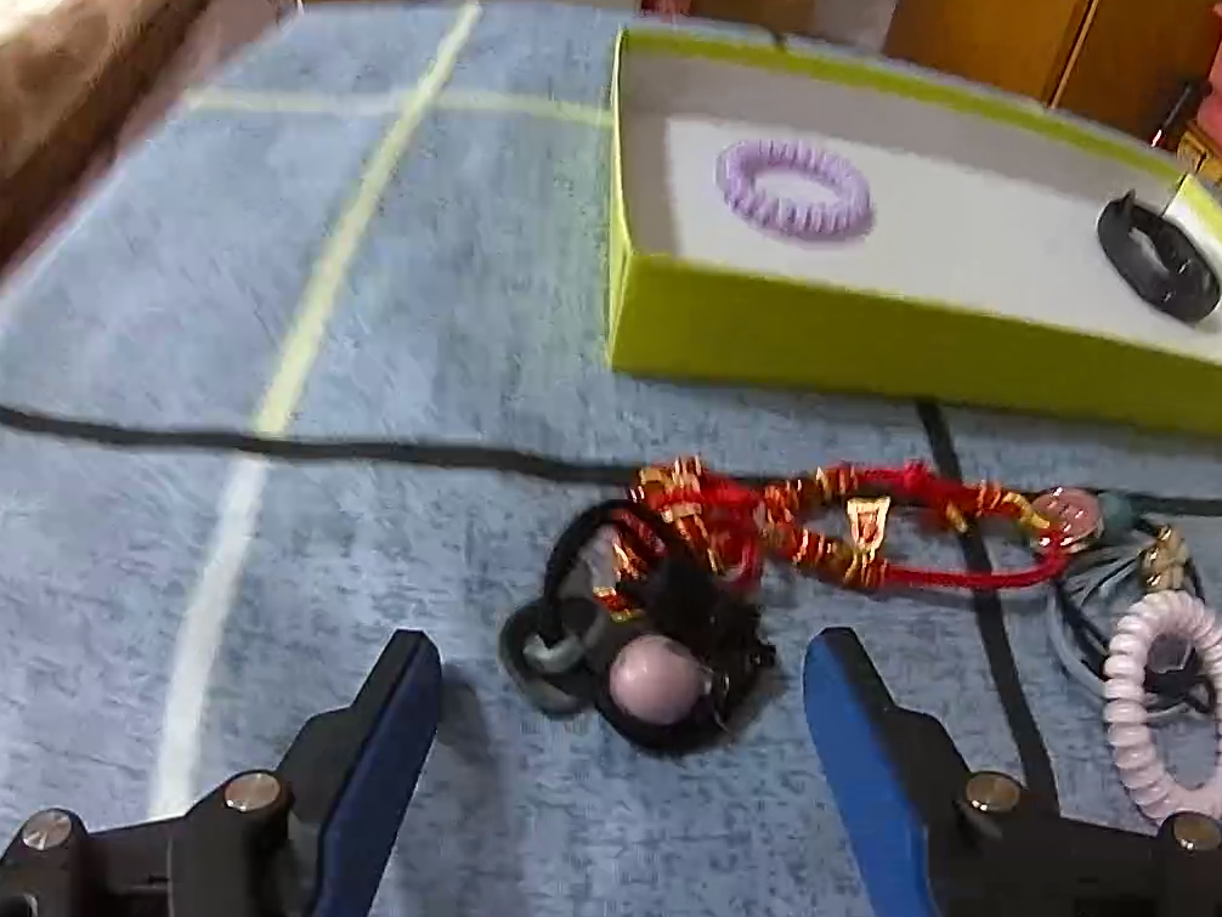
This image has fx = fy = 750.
Between the green box @ (946, 343) and the pink bead @ (651, 679), the nearer to the camera turns out to be the pink bead.
The pink bead @ (651, 679) measures 1.4 centimeters across.
